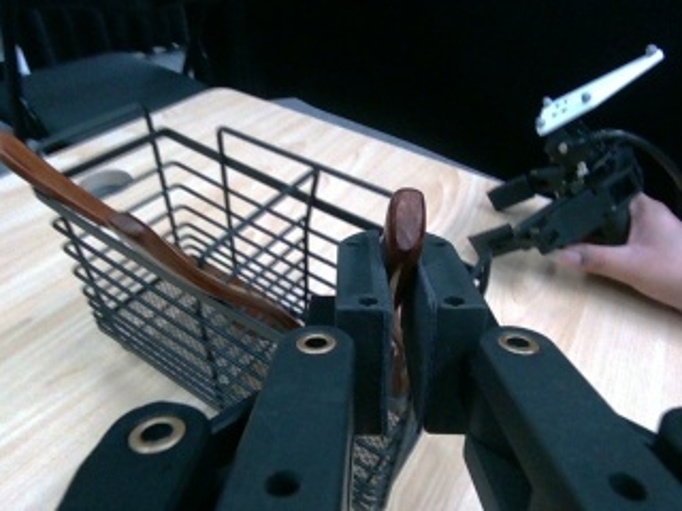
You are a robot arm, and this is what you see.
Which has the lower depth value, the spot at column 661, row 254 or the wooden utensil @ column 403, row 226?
Looking at the spot at column 661, row 254 and the wooden utensil @ column 403, row 226, the camera sits closer to the wooden utensil @ column 403, row 226.

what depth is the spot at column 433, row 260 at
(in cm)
The distance between the lens and the spot at column 433, row 260 is 9.5cm.

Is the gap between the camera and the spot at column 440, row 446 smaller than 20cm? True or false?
False

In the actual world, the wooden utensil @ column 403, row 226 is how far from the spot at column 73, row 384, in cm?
The actual distance between the wooden utensil @ column 403, row 226 and the spot at column 73, row 384 is close to 28.0cm.

